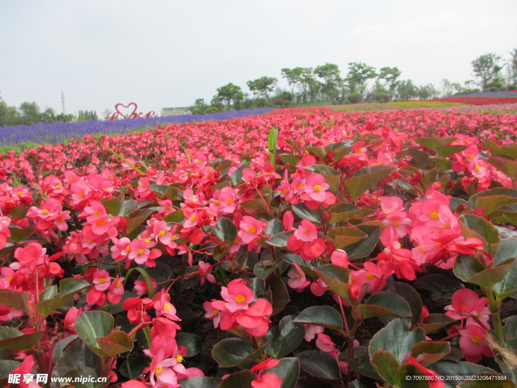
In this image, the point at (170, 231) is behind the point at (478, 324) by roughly 7.9 inches.
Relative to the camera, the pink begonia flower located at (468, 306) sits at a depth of 18.3 inches.
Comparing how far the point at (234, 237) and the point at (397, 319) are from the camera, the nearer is the point at (397, 319).
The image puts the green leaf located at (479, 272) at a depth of 16.4 inches.
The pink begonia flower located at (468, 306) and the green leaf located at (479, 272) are 2.9 inches apart.
